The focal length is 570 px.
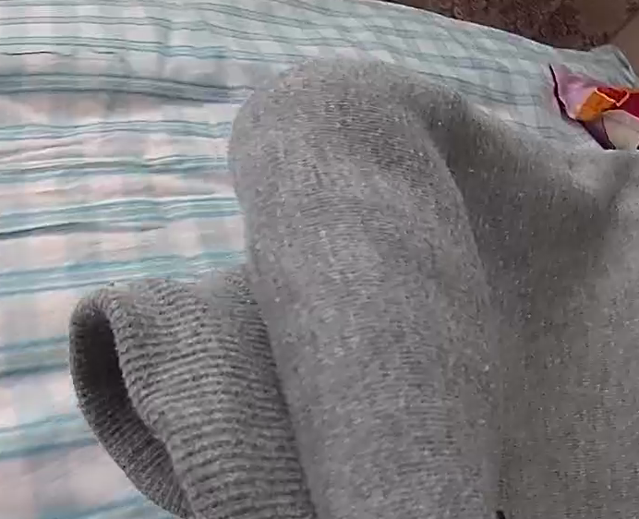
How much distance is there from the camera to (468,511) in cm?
7.9

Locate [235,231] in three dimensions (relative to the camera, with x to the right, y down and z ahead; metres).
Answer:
(-0.041, -0.015, 0.279)

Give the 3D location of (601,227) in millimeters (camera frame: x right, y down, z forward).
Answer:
(94, -14, 177)

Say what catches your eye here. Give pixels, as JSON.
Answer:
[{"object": "grey pants", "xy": [488, 337]}]

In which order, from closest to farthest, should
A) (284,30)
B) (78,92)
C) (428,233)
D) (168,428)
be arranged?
(168,428), (428,233), (78,92), (284,30)

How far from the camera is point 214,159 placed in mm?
308

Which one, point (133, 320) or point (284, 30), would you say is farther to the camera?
point (284, 30)

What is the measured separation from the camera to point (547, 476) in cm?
13.2

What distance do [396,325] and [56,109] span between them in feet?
0.87

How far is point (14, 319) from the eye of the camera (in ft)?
0.66

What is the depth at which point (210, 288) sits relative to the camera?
0.10 meters

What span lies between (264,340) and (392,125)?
0.07m

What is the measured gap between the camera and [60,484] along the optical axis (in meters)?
0.17

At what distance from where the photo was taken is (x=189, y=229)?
26.9cm

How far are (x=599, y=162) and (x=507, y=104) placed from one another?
342 millimetres

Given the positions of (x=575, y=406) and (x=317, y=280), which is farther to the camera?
(x=575, y=406)

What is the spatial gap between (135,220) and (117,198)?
0.02 meters

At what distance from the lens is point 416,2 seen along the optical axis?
853mm
